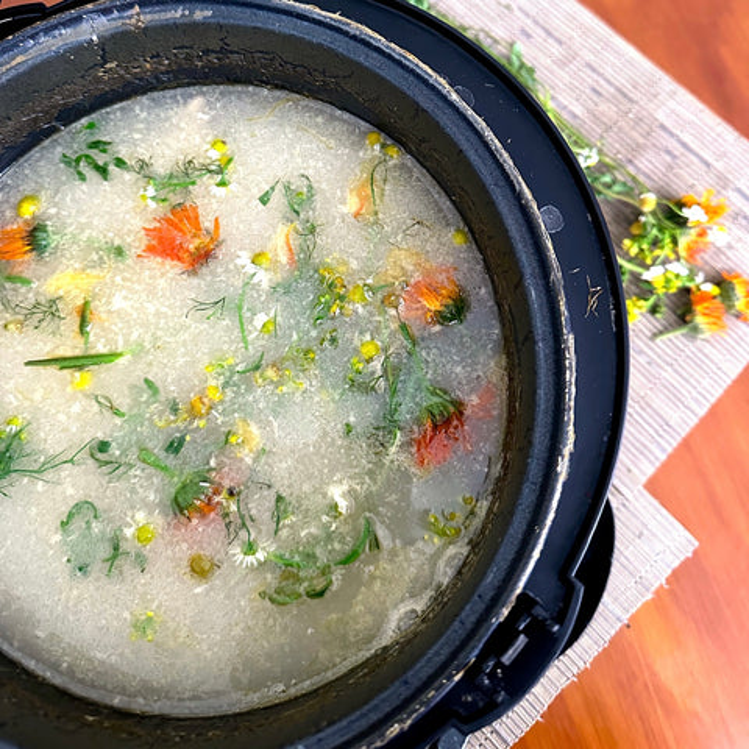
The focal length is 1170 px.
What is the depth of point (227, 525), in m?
0.447
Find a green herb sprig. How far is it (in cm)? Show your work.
Position in the image: (94, 156)
Edges: (63, 153), (128, 164)
Size in the image = √((128 − 63)² + (164 − 153)²) = 66 px
Real size ≈ 2.6 cm
Distance from the camera = focal length × real size / size in the image = 1170 × 2.6 / 66 = 46.1 cm
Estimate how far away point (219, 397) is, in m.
0.451
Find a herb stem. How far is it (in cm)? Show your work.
Position in the image: (77, 361)
Edges: (24, 365), (127, 354)
Size in the image = √((127 − 24)² + (365 − 354)²) = 104 px
Real size ≈ 4.0 cm
Distance from the camera = focal length × real size / size in the image = 1170 × 4.0 / 104 = 45.0 cm
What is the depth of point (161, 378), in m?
0.452
